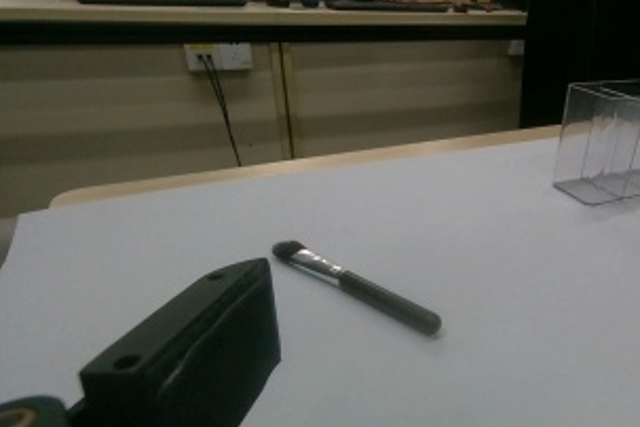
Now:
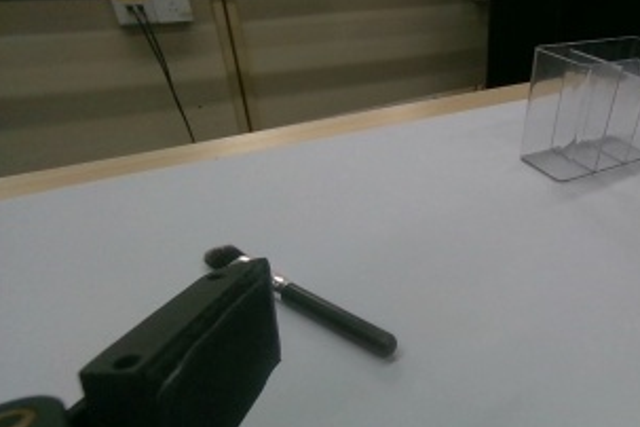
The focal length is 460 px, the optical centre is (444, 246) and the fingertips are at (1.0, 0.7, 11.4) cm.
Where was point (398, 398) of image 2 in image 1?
[441, 368]
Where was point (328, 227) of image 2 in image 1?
[377, 231]
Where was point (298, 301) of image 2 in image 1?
[355, 286]
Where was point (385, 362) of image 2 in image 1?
[430, 339]
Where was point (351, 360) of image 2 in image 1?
[399, 336]
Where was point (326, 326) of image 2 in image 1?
[378, 308]
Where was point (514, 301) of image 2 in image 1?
[546, 299]
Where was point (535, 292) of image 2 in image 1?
[565, 293]
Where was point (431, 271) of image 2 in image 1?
[471, 270]
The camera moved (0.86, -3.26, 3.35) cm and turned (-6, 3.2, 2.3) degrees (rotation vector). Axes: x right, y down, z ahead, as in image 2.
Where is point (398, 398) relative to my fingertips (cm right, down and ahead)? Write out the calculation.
In image 1: (441, 368)
Lens distortion: small
Without the rotation = (441, 368) rotated by (6, -3.2, -2.3) degrees = (419, 318)
Parallax in y = 318 - 398 = -80 px
Pixels from centre = 318 - 246 = 72 px
Depth = (focal length * move down - pixels from centre * move ahead) / parallax = (460 * (-3.26) - 72 * 3.35) / (-80) = (-1499.6 - 241.2) / (-80) = -1740.8 / (-80) = 21.8 cm
Right of the camera = (x - centre x) * depth / focal length = (398 - 444) * 21.8 / 460 = -2.2 cm
Down from the camera = (y - centre y) * depth / focal length = (398 - 246) * 21.8 / 460 = 7.2 cm
Offset = (right, down, depth) - fingertips = (-2.2, 7.2, 21.8) - (1.0, 0.7, 11.4) = (-3.2, 6.5, 10.4) cm
Between the fingers? no
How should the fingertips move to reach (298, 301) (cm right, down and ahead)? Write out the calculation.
In image 1: (355, 286)
Lens distortion: small
Without the rotation = (355, 286) rotated by (6, -3.2, -2.3) degrees = (329, 242)
Parallax in y = 242 - 301 = -59 px
Pixels from centre = 242 - 246 = -4 px
Depth = (focal length * move down - pixels from centre * move ahead) / parallax = (460 * (-3.26) - (-4) * 3.35) / (-59) = (-1499.6 - (-13.4)) / (-59) = -1486.2 / (-59) = 25.2 cm
Right of the camera = (x - centre x) * depth / focal length = (298 - 444) * 25.2 / 460 = -8.0 cm
Down from the camera = (y - centre y) * depth / focal length = (301 - 246) * 25.2 / 460 = 3.0 cm
Offset = (right, down, depth) - fingertips = (-8.0, 3.0, 25.2) - (1.0, 0.7, 11.4) = (-9.0, 2.3, 13.8) cm
Between the fingers? no
